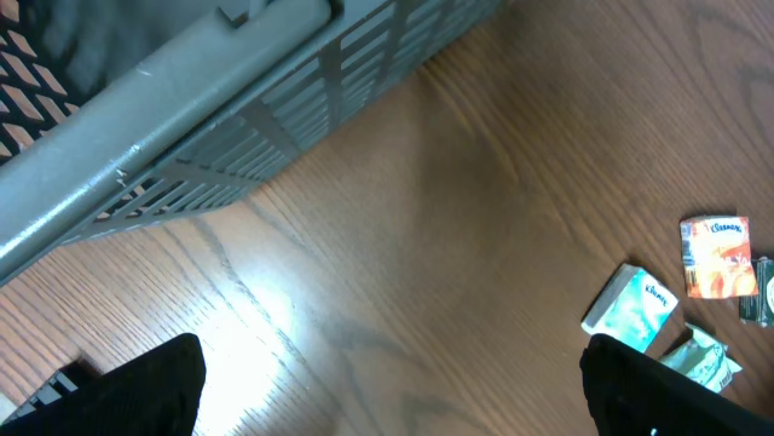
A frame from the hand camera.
the snack bag at (716, 235) left/right of gripper	right
hand lateral shift for the teal tissue pack (mm; use signs: + is right)	+215
range to the snack bag at (716, 235) (mm)	354
forward fingertip travel left to the teal tissue pack (mm)	204
